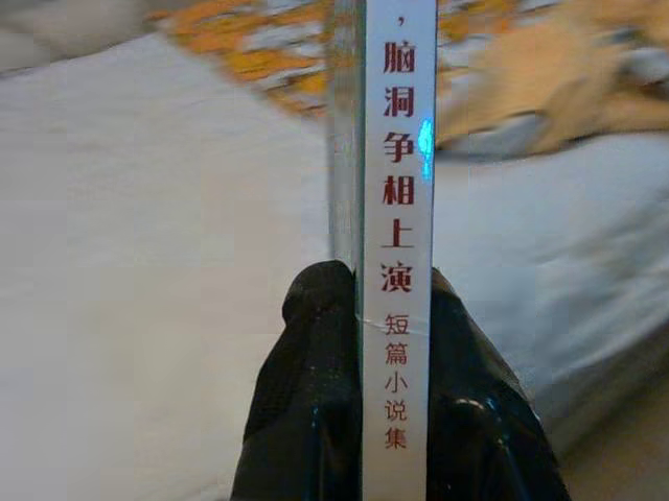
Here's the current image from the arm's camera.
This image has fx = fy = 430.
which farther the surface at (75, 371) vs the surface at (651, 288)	The surface at (651, 288)
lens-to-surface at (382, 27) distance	6 cm
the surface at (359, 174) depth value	6 cm
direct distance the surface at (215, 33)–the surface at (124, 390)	92 cm
